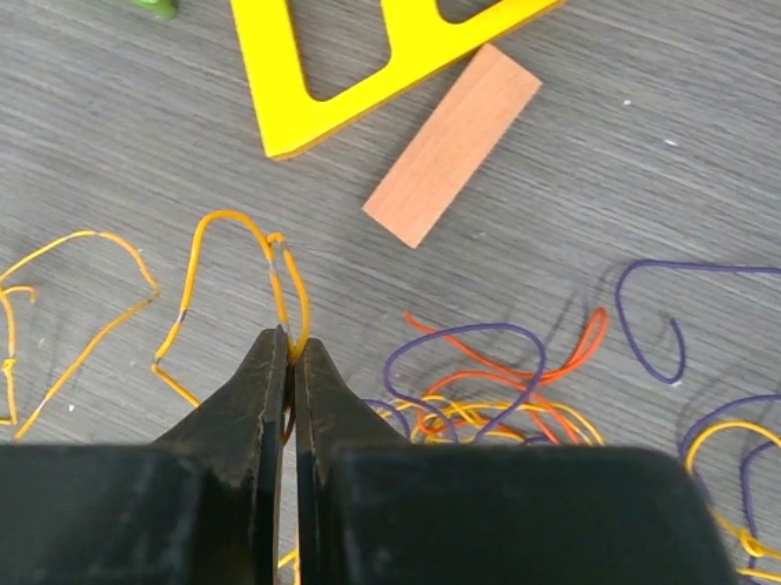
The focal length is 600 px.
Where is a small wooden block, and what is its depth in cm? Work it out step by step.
Location: (486, 98)
Endpoints: (388, 228), (513, 62)
Apparent size = √((513 - 388)² + (228 - 62)²) = 208 px
Actual size ≈ 7.4 cm
Depth = focal length · actual size / apparent size = 600 · 7.4 / 208 = 21.3 cm
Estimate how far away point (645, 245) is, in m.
0.224
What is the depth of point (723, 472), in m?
0.227
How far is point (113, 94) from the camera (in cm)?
24.9
